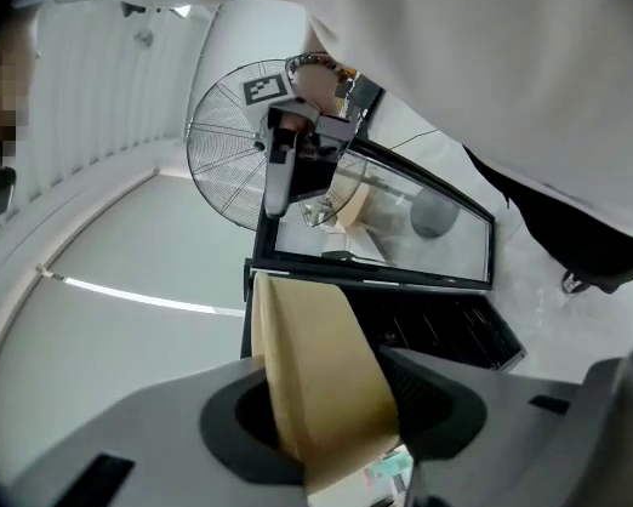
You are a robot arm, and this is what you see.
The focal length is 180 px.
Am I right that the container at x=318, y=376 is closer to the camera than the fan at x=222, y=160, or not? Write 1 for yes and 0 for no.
1
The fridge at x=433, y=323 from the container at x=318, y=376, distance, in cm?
I get 59.4 cm.
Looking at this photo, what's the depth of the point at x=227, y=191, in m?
Looks like 0.715 m.
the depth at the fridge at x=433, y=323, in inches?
About 19.6 in from the camera.
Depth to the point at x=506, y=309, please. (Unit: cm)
It's roughly 55.3 cm from the lens.
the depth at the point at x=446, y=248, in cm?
Around 59.1 cm.
